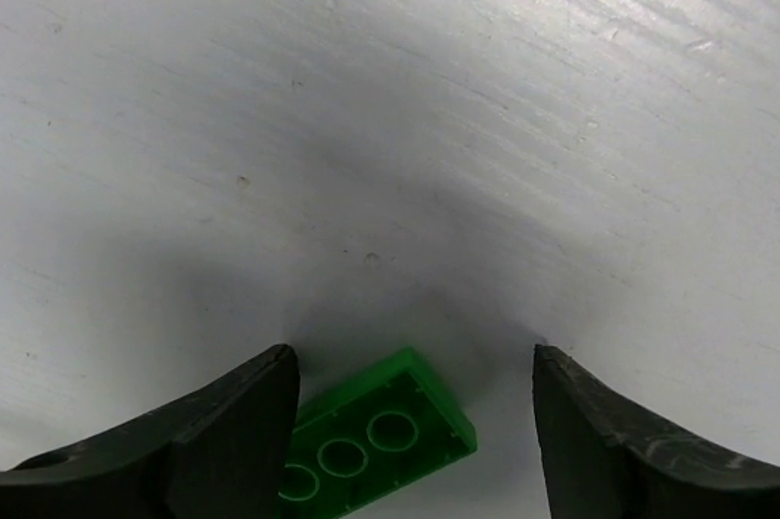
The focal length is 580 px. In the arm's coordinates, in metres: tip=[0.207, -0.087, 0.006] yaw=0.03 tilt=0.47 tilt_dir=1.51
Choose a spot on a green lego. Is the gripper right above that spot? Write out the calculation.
Green lego: at (390, 425)
Going straight down, the gripper lands at: (412, 357)
Error right in the image ~ -0.005 m
Error up in the image ~ -0.014 m
Image right, in the arm's axes = (cos(yaw), sin(yaw)) = (cos(0.03), sin(0.03)) = (1.000, 0.030)
Image up, in the arm's axes = (-sin(yaw), cos(yaw)) = (-0.030, 1.000)
Move = error right * image right + error up * image up = -0.005 * (1.000, 0.030) + (-0.014) * (-0.030, 1.000) = (-0.005, -0.014) m
New position = tip + move = (0.207, -0.087) + (-0.005, -0.014) = (0.202, -0.101) m
Distance to move = sqrt((-0.005)**2 + (-0.014)**2) = 0.015 m
Lined up (within 0.02 m)? 0.015 < 0.02, so yes
